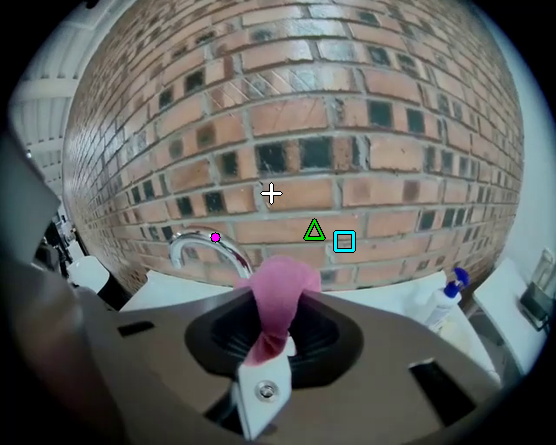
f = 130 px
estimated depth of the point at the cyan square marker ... 22.6 cm
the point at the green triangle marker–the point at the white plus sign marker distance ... 9.7 cm
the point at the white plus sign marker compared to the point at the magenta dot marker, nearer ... the point at the magenta dot marker
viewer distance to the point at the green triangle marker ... 22.4 cm
